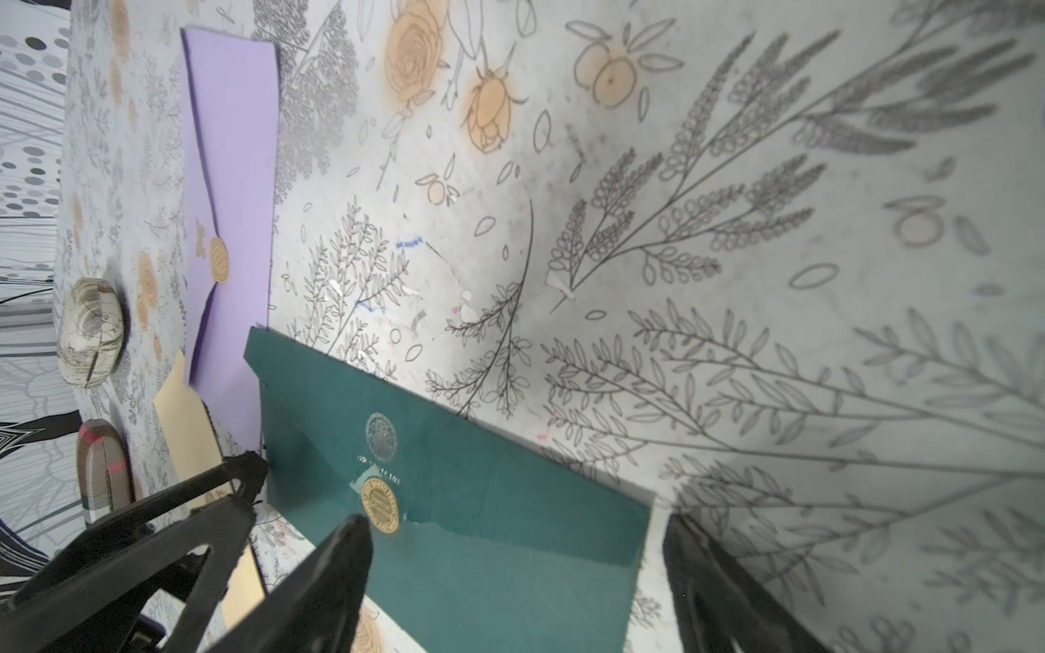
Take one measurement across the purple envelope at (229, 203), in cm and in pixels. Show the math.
True span ≈ 22.1 cm
Edges: (229, 36), (229, 433)
Span in the image = 433 - 36 = 397 px
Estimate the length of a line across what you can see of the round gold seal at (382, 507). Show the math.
True span ≈ 2.5 cm
Edges: (368, 479), (394, 532)
Span in the image = sqrt((394 - 368)^2 + (532 - 479)^2) = 59 px
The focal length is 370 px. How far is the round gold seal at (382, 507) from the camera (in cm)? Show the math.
Distance = focal length * true span / span in the image = 370 * 2.5 / 59 = 15.7 cm
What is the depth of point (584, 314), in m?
0.10
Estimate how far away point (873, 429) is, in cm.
7.3
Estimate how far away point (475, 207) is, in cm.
11.8
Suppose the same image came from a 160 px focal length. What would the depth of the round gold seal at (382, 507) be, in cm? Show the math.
Distance = focal length * true span / span in the image = 160 * 2.5 / 59 = 6.8 cm
